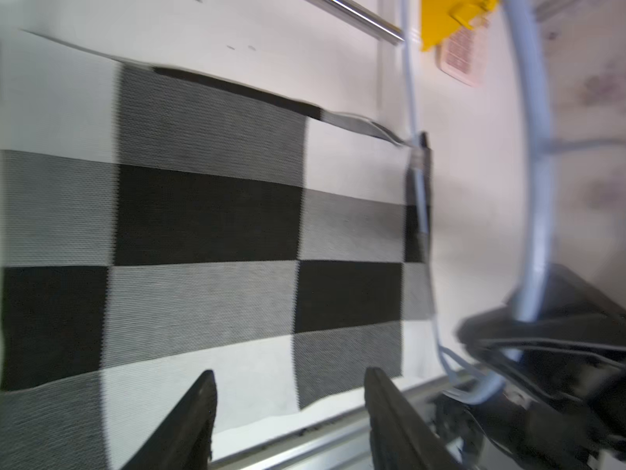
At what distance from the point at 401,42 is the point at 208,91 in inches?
10.11

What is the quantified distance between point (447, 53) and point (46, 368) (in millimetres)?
588

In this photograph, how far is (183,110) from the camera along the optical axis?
0.220 meters

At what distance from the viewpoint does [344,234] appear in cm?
31.7

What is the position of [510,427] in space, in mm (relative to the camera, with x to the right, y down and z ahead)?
(281, 257, 401)

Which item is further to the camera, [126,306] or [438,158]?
[438,158]

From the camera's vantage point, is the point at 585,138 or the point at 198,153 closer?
the point at 198,153

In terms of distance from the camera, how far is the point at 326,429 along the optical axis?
1.024 feet

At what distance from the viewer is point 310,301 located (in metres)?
0.291

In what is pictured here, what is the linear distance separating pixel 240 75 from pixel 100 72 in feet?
0.385

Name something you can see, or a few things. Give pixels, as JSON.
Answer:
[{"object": "hanger", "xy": [533, 203]}]

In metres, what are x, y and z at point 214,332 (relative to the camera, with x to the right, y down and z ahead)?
(-0.091, 0.083, 0.236)

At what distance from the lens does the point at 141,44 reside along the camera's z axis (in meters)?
0.209

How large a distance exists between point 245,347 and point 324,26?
0.349 meters

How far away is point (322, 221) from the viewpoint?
29.9 cm

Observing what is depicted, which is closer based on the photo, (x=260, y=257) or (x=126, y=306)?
(x=126, y=306)

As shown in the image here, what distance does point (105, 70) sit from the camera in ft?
0.620

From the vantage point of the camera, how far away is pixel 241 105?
24.8 centimetres
